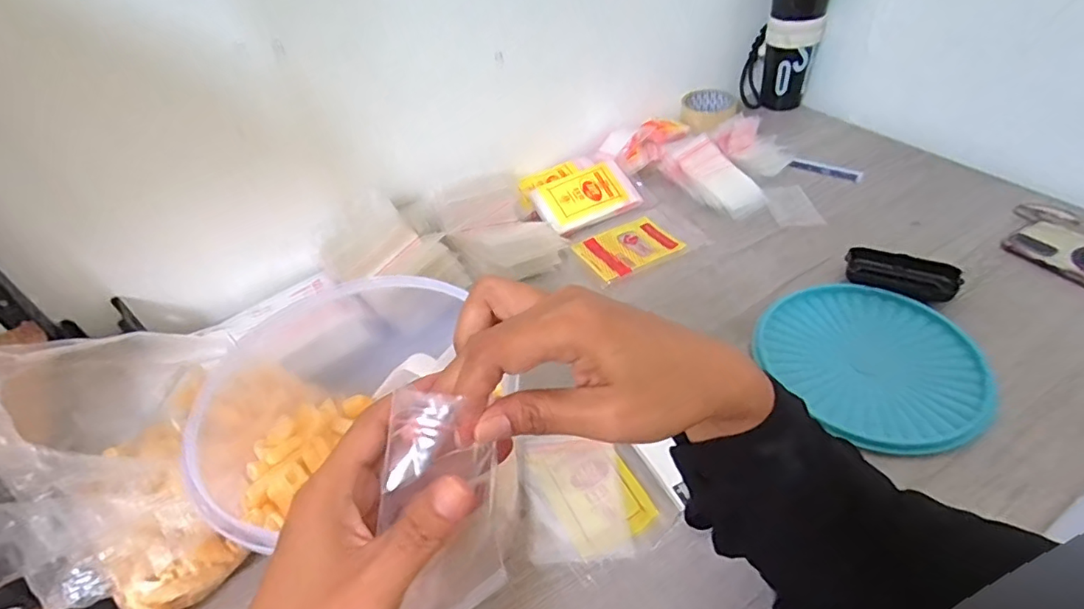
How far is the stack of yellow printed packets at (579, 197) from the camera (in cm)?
76.0
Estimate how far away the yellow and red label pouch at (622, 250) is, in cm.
70.7
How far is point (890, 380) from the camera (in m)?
0.535
